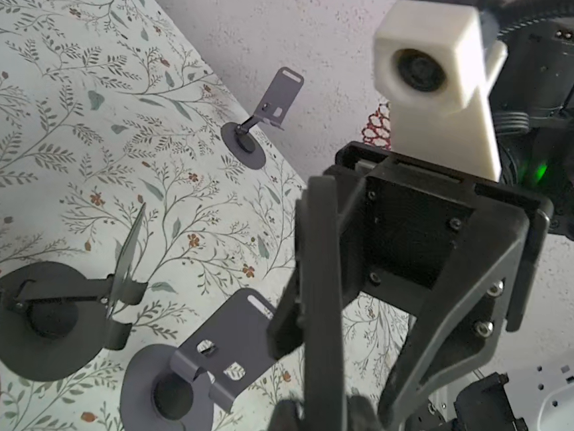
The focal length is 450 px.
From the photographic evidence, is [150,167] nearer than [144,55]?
Yes

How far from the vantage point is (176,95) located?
0.625 metres

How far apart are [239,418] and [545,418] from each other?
11.88 inches

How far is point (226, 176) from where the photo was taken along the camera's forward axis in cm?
61.0

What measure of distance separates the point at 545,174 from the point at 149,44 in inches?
22.70

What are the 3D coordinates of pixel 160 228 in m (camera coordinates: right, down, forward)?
(-0.127, 0.010, 0.475)

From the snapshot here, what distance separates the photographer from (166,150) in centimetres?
55.0

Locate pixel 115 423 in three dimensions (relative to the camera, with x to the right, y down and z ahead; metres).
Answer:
(-0.119, 0.136, 0.347)

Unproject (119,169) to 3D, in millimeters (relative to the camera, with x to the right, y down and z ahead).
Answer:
(-172, -48, 480)

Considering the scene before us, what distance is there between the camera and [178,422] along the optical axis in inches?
14.93

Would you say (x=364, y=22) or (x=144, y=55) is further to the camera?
(x=364, y=22)

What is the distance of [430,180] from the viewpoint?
19.5cm

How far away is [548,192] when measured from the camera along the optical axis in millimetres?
254

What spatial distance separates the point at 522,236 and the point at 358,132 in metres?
0.612

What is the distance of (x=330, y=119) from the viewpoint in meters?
0.771

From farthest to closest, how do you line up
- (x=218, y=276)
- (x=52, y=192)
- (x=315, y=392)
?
(x=218, y=276)
(x=52, y=192)
(x=315, y=392)

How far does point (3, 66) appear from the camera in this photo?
446 mm

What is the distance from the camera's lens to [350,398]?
0.311 feet

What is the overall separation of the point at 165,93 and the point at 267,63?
0.754 ft

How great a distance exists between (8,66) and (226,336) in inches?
13.15

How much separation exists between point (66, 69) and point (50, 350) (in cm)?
29.9

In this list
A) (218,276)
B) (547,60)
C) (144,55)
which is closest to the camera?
(547,60)

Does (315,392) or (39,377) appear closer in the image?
(315,392)
